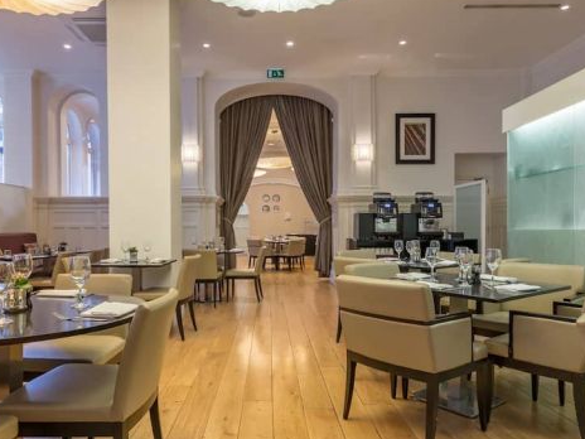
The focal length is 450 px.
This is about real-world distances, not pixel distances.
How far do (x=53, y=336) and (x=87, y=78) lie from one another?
8.21 m

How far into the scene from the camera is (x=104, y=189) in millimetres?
8947

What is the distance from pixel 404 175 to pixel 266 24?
3753 mm

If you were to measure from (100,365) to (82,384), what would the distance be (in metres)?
0.28

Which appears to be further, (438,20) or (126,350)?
(438,20)

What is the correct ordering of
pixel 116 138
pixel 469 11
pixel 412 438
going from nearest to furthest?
1. pixel 412 438
2. pixel 116 138
3. pixel 469 11

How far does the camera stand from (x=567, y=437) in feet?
8.13

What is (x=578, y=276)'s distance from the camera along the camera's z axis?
3251 mm

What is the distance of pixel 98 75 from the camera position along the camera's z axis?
8415 mm

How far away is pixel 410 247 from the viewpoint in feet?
13.6

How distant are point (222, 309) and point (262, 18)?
13.1 ft

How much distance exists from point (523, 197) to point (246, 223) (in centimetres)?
1421

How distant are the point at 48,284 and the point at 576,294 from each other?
5.60 m

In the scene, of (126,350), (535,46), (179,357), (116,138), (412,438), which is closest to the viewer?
(126,350)

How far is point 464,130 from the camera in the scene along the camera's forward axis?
8.56 metres

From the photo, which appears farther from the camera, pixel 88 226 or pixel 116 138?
pixel 88 226

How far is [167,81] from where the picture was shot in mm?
4864

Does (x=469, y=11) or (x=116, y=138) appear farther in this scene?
(x=469, y=11)

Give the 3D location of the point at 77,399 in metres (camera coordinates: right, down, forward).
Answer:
(-0.82, 0.68, 1.63)

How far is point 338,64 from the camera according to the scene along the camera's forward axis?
317 inches

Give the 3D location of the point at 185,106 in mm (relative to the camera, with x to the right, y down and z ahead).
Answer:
(-1976, -2065, 8196)

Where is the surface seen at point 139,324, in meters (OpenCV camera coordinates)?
(-0.56, 0.38, 1.59)

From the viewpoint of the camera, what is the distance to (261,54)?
7529 millimetres
